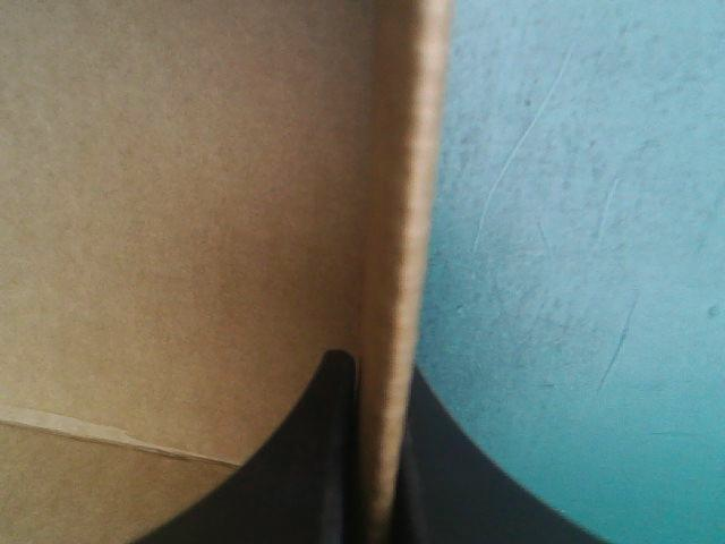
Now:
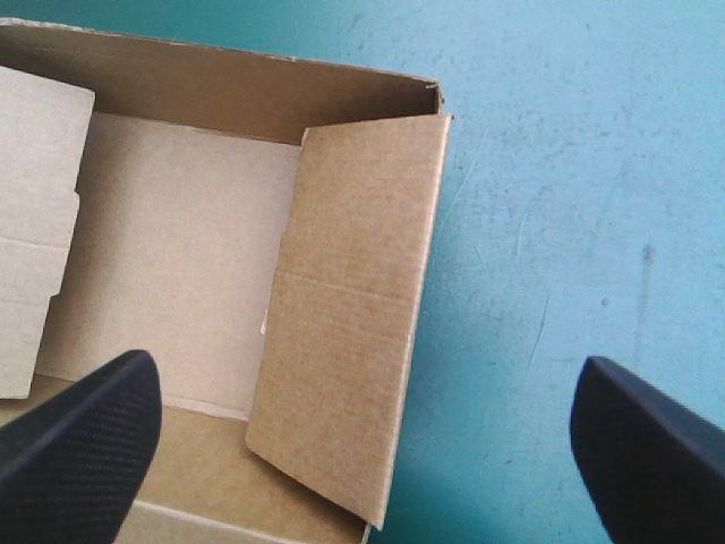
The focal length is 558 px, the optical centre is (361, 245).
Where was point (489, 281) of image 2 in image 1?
[555, 273]
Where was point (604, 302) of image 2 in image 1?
[712, 310]
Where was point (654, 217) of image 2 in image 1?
out of view
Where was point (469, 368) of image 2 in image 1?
[516, 391]
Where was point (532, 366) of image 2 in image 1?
[603, 392]
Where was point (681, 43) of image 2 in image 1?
out of view
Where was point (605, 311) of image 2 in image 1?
[711, 323]
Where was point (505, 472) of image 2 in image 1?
hidden
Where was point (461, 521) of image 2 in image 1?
out of view
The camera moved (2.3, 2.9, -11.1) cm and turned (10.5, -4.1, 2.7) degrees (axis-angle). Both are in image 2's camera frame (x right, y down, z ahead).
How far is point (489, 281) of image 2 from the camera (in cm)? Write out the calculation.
Match in image 1: (555, 273)
Lens distortion: small
With the camera's turn undone = (555, 273) rotated by (-10.5, 4.1, -2.7) degrees = (610, 369)
Disparity in x = 610 - 489 = 121 px
Pixels from centre = 610 - 361 = 249 px
Depth = (focal length * move right - pixels from centre * move ahead) / disparity = (558 * 2.3 - 249 * (-11.1)) / 121 = (1283.4 - (-2763.9)) / 121 = 4047.3 / 121 = 33.4 cm
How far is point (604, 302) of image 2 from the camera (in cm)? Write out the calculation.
Match in image 1: (712, 310)
Lens distortion: small
With the camera's turn undone = (712, 310) rotated by (-10.5, 4.1, -2.7) degrees = (791, 404)
Disparity in x = 791 - 604 = 187 px
Pixels from centre = 791 - 361 = 430 px
Depth = (focal length * move right - pixels from centre * move ahead) / disparity = (558 * 2.3 - 430 * (-11.1)) / 187 = (1283.4 - (-4773)) / 187 = 6056.4 / 187 = 32.4 cm
